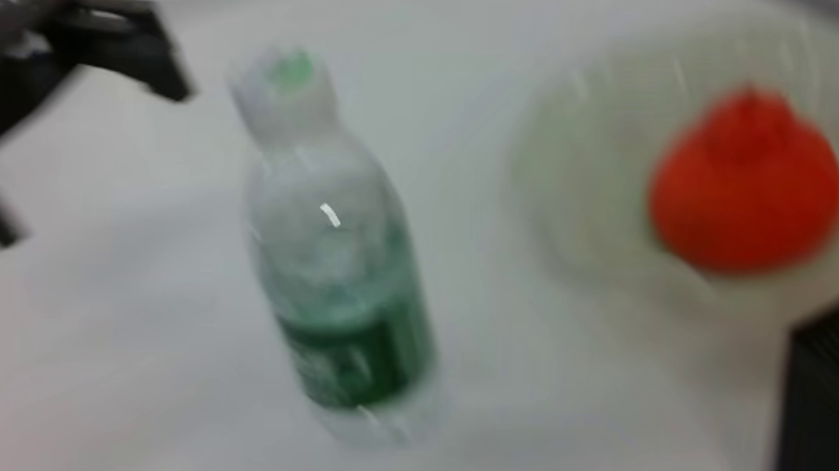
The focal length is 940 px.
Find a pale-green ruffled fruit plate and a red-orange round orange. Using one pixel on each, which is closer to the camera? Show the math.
Pale-green ruffled fruit plate: at (583, 165), depth ≈ 50.2 cm
Red-orange round orange: at (749, 184), depth ≈ 40.5 cm
Compare the depths: 40.5 < 50.2
Answer: red-orange round orange
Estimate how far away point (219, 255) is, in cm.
51.7
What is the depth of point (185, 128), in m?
0.637
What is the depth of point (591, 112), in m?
0.507
